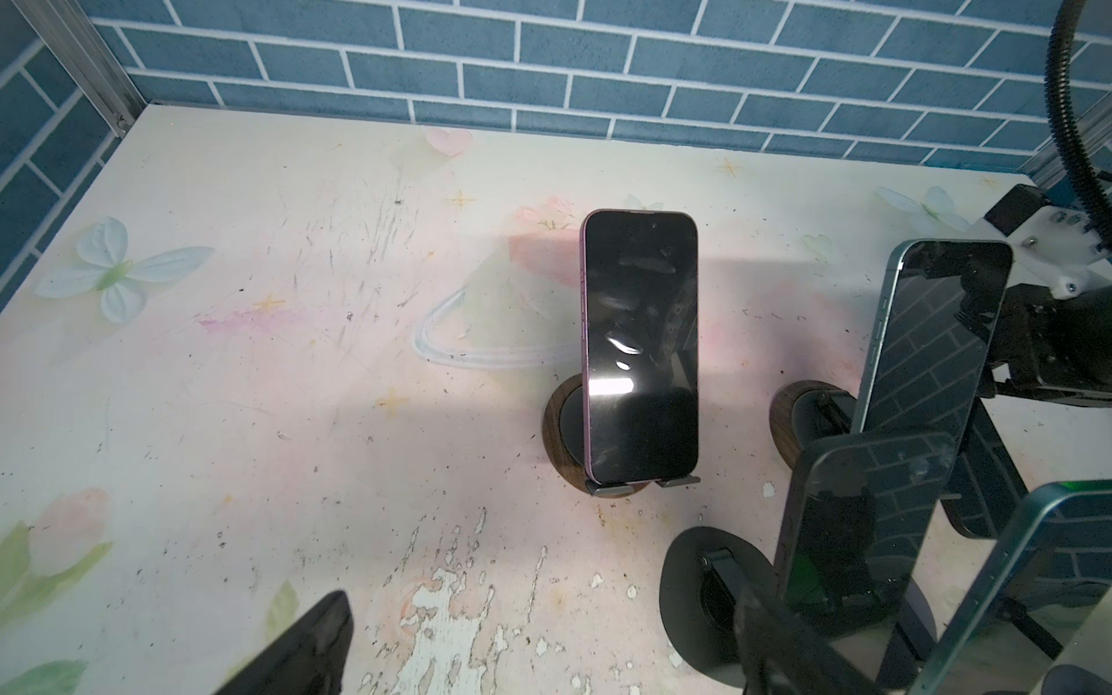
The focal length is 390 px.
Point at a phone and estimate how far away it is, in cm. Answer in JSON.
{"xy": [639, 249], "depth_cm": 22.2}
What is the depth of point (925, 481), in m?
0.159
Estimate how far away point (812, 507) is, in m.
0.149
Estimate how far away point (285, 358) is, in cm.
30.2
